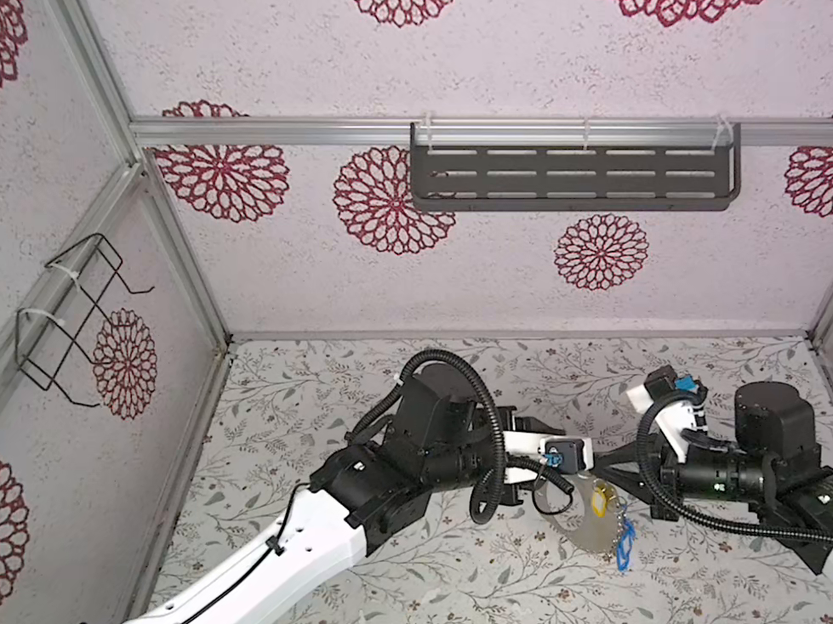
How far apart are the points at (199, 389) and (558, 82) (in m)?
0.852
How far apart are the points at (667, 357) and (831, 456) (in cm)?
32.9
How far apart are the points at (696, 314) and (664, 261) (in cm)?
15.7
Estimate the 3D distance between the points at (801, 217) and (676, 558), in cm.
62.1
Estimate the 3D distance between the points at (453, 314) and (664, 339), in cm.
41.8
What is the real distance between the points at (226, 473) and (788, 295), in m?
1.074
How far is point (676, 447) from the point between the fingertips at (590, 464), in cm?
10.9
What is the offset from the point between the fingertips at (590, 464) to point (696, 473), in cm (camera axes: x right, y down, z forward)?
9.5, 0.1, -7.4
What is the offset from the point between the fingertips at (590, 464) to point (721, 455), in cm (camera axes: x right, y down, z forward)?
12.0, -1.8, -7.6
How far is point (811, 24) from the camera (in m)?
0.852
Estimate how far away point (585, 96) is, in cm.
92.6
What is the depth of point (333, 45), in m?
0.867
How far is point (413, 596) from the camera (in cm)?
91.2
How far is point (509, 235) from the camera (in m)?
1.118
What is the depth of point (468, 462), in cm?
61.5
